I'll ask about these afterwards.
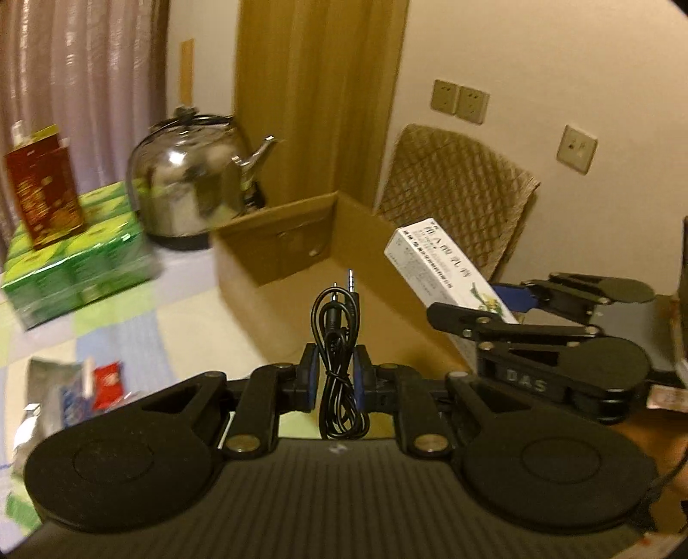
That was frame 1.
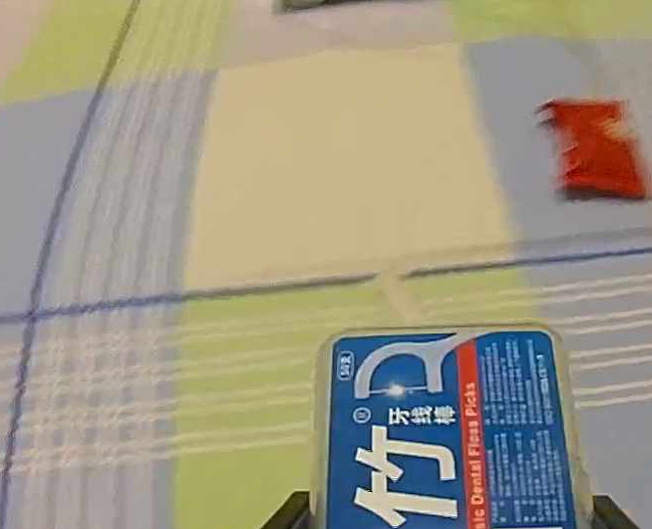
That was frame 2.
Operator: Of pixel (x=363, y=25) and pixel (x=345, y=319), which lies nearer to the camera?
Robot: That would be pixel (x=345, y=319).
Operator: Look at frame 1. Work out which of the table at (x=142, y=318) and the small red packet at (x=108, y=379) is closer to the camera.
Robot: The small red packet is in front.
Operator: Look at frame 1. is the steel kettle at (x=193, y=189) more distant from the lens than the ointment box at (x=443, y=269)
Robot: yes
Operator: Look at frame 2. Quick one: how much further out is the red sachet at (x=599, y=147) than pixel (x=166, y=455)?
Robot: My estimate is 67 mm.
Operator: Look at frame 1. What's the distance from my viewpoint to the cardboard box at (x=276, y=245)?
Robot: Roughly 473 mm.
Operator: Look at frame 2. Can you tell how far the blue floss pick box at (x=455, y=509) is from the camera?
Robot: 128 mm from the camera.
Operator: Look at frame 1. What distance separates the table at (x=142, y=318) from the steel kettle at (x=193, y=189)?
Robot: It's about 243 mm.
